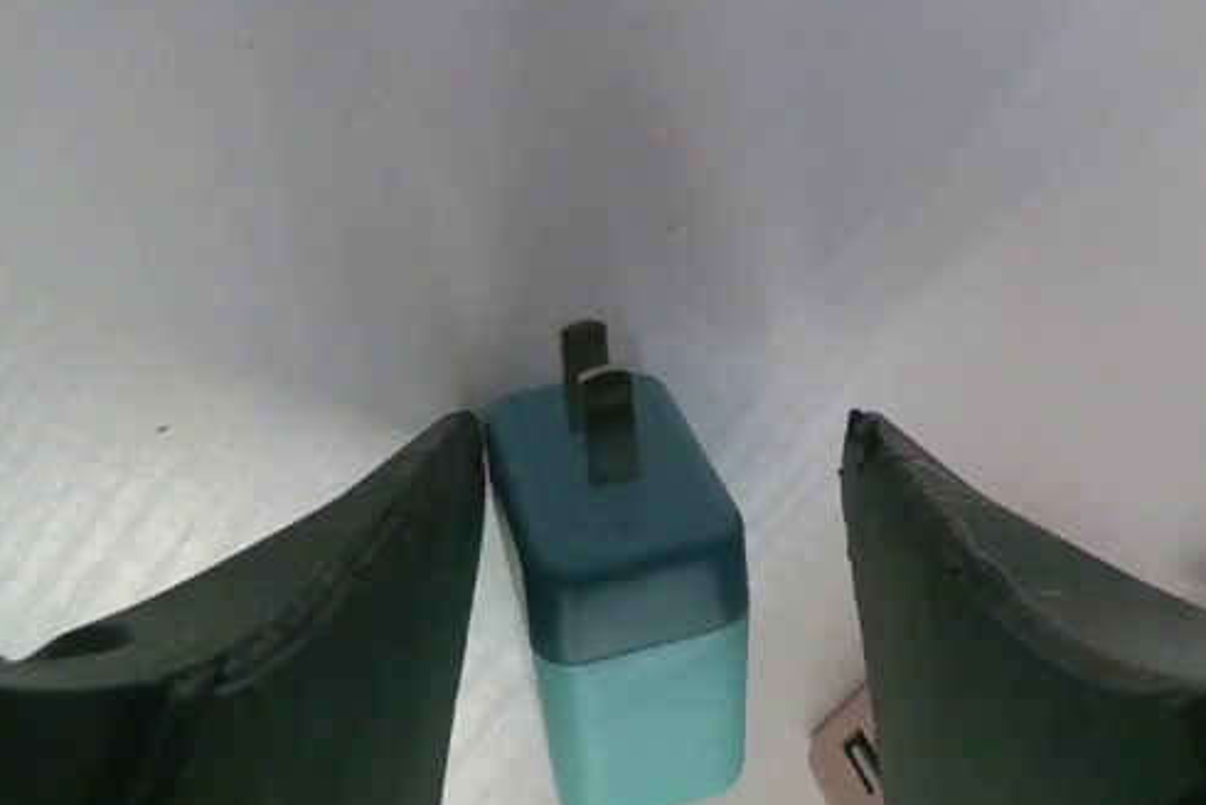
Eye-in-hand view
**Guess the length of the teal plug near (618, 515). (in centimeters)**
~6.7 centimeters

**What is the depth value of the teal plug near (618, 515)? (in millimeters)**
~131 millimeters

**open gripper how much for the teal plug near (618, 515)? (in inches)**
~1.1 inches

